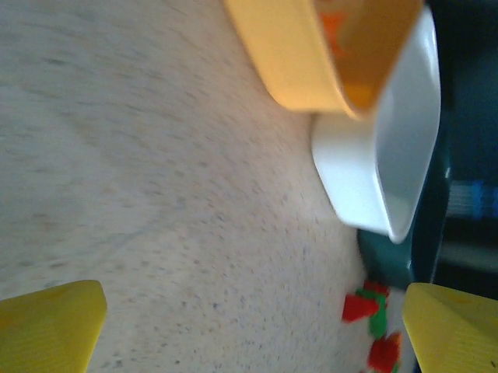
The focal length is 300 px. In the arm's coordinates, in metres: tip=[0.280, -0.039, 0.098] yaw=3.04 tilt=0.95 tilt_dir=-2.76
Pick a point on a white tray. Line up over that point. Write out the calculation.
White tray: pixel (389, 156)
Where the gripper would land: (114, 244)
Offset right in the picture ≈ 0.358 m
Offset up in the picture ≈ 0.048 m
Picture right, in the arm's axes = (cos(yaw), sin(yaw)) = (cos(3.04), sin(3.04)) = (-0.995, 0.101)
Picture up, in the arm's axes = (-sin(yaw), cos(yaw)) = (-0.101, -0.995)
Move = offset right × picture right + offset up × picture up = 0.358 × (-0.995, 0.101) + 0.048 × (-0.101, -0.995) = (-0.361, -0.012) m
New position = tip + move = (0.280, -0.039) + (-0.361, -0.012) = (-0.081, -0.051) m
Length of the move = √((-0.361)² + (-0.012)²) = 0.361 m
Lined up to begin with (within 0.02 m)? 0.361 ≥ 0.02, so no
